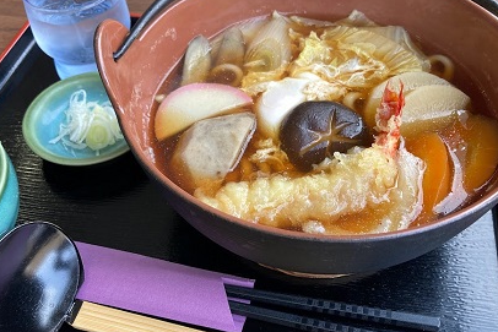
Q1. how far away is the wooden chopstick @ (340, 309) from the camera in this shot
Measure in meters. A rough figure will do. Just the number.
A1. 0.42

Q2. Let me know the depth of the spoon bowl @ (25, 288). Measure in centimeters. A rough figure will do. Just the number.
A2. 44

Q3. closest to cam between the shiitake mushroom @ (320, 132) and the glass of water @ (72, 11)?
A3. shiitake mushroom

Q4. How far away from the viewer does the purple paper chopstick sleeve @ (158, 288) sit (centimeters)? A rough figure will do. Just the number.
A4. 44

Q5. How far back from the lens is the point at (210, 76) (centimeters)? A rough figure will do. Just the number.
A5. 52

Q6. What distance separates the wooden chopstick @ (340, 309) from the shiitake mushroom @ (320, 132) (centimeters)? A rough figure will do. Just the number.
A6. 10

